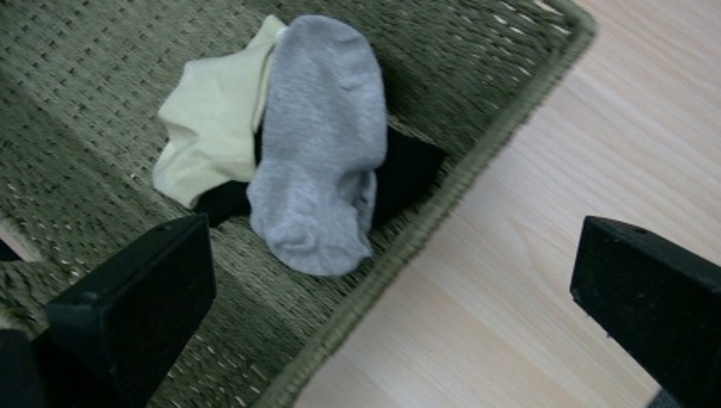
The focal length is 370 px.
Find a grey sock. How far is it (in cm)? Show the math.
Location: (312, 191)
Endpoints: (264, 138), (384, 154)
Apparent size = sqrt((384 - 264)**2 + (154 - 138)**2) = 121 px
Real size ~ 7.0 cm
Distance = focal length * real size / apparent size = 370 * 7.0 / 121 = 21.4 cm
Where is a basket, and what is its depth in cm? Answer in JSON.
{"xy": [476, 56], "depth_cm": 21.9}
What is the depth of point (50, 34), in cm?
29.6
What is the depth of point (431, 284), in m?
0.264
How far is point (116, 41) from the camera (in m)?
0.292
